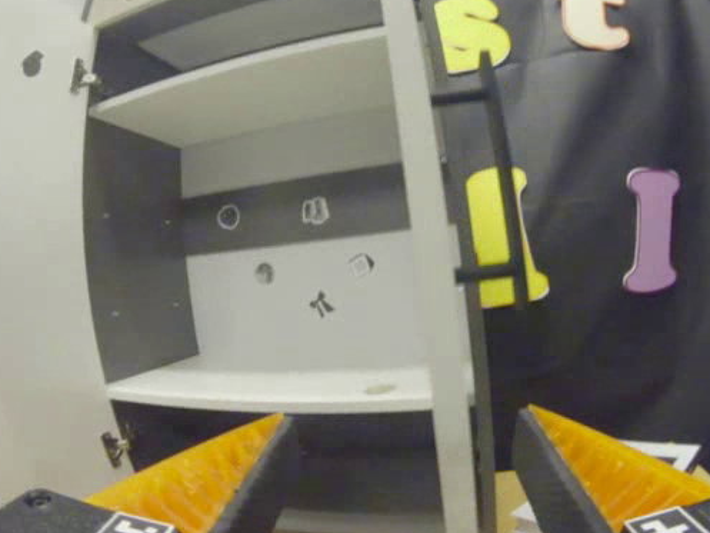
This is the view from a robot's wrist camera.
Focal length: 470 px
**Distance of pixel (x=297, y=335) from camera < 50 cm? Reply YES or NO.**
NO.

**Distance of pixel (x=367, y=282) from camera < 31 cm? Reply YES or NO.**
NO.

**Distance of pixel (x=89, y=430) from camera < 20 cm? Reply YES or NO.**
NO.

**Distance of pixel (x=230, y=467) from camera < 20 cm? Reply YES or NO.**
YES.

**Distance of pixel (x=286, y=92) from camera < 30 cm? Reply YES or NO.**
NO.

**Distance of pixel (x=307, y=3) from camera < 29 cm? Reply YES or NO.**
NO.

